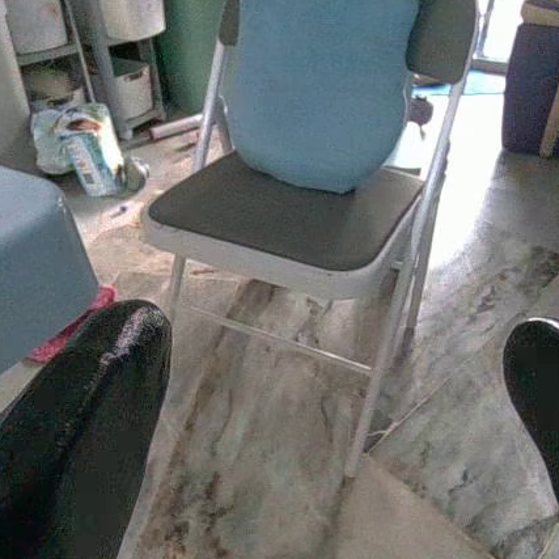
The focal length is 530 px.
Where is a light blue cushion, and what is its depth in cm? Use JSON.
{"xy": [316, 89], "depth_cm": 78.3}
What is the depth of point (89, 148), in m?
1.456
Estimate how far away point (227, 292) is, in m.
1.244
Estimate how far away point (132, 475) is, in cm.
8.3
